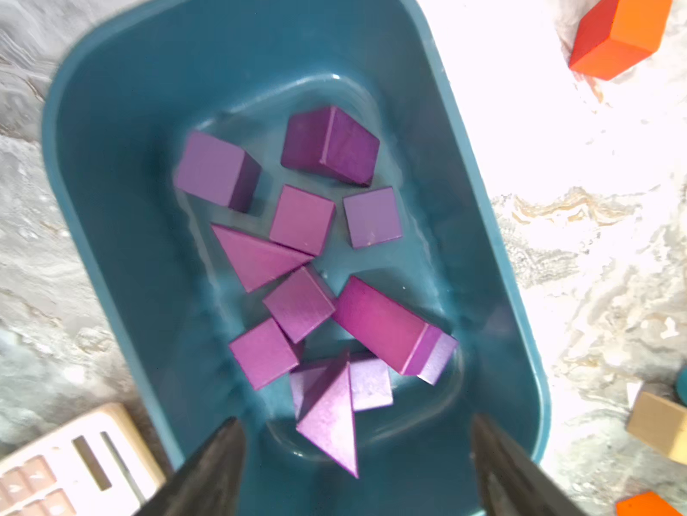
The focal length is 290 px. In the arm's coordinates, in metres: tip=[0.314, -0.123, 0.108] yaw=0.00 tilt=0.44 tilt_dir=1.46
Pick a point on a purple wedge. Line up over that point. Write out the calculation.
Purple wedge: at (331, 424)
Going straight down, the gripper lands at: (352, 367)
Offset right in the picture ~ -0.011 m
Offset up in the picture ~ -0.026 m
Picture right, in the arm's axes = (cos(yaw), sin(yaw)) = (cos(0.00), sin(0.00)) = (1.000, 0.000)
Picture up, in the arm's axes = (-sin(yaw), cos(yaw)) = (0.000, 1.000)
Move = offset right * picture right + offset up * picture up = -0.011 * (1.000, 0.000) + (-0.026) * (0.000, 1.000) = (-0.011, -0.026) m
Goal = tip + move = (0.314, -0.123) + (-0.011, -0.026) = (0.303, -0.149) m
Distance to move = sqrt((-0.011)**2 + (-0.026)**2) = 0.028 m
Lined up before moving (within 0.02 m)? 0.028 >= 0.02, so no
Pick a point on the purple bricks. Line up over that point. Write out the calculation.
Purple bricks: at (303, 218)
Going straight down, the gripper lands at: (352, 367)
Offset right in the picture ~ -0.026 m
Offset up in the picture ~ 0.070 m
Picture right, in the arm's axes = (cos(yaw), sin(yaw)) = (cos(0.00), sin(0.00)) = (1.000, 0.000)
Picture up, in the arm's axes = (-sin(yaw), cos(yaw)) = (0.000, 1.000)
Move = offset right * picture right + offset up * picture up = -0.026 * (1.000, 0.000) + 0.070 * (0.000, 1.000) = (-0.026, 0.070) m
Goal = tip + move = (0.314, -0.123) + (-0.026, 0.070) = (0.288, -0.053) m
Distance to move = sqrt((-0.026)**2 + 0.070**2) = 0.075 m
Lined up before moving (within 0.02 m)? 0.075 >= 0.02, so no
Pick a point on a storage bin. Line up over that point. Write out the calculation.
Storage bin: at (99, 188)
Going straight down, the gripper lands at: (352, 367)
Offset right in the picture ~ -0.113 m
Offset up in the picture ~ 0.081 m
Picture right, in the arm's axes = (cos(yaw), sin(yaw)) = (cos(0.00), sin(0.00)) = (1.000, 0.000)
Picture up, in the arm's axes = (-sin(yaw), cos(yaw)) = (0.000, 1.000)
Move = offset right * picture right + offset up * picture up = -0.113 * (1.000, 0.000) + 0.081 * (0.000, 1.000) = (-0.113, 0.081) m
Goal = tip + move = (0.314, -0.123) + (-0.113, 0.081) = (0.201, -0.042) m
Distance to move = sqrt((-0.113)**2 + 0.081**2) = 0.139 m
Lined up before moving (within 0.02 m)? 0.139 >= 0.02, so no
